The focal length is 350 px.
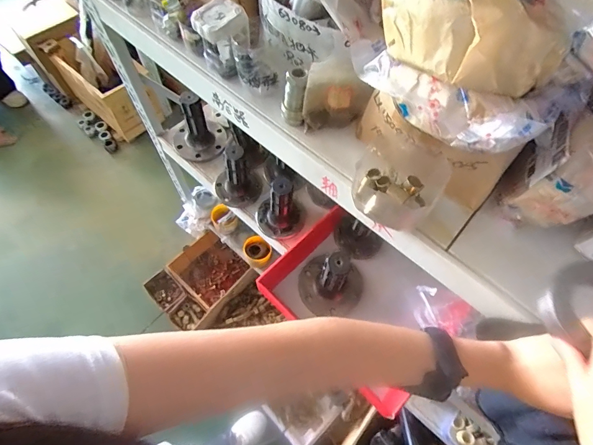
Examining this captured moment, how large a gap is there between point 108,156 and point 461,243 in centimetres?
170.9

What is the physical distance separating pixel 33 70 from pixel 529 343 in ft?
7.173

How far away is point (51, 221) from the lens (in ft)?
5.519

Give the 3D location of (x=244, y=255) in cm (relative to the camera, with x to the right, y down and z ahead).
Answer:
(-16.4, 10.5, 111.1)

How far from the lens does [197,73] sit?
53.1 cm

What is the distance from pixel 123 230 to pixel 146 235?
0.108 meters

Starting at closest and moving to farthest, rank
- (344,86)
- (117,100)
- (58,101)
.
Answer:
(344,86) < (117,100) < (58,101)

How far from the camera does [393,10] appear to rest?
30.3cm

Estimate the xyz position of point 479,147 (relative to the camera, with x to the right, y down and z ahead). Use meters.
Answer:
(0.154, -0.063, 0.291)

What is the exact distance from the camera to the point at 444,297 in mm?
697

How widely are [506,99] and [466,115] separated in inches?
1.30

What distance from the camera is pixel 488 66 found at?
10.19 inches

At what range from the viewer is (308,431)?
114.5 centimetres

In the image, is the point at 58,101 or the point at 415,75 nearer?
the point at 415,75

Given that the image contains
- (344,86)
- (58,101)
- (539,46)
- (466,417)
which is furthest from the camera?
(58,101)

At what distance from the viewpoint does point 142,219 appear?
1.720 m

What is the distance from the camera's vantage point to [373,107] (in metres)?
0.401

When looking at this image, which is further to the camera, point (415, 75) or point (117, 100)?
point (117, 100)

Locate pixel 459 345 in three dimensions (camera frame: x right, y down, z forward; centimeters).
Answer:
(17.5, 13.2, 36.9)

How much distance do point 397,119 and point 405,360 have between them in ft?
0.783

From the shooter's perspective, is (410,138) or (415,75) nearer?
(415,75)

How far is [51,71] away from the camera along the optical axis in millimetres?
1618

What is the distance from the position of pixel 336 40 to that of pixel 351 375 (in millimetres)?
360
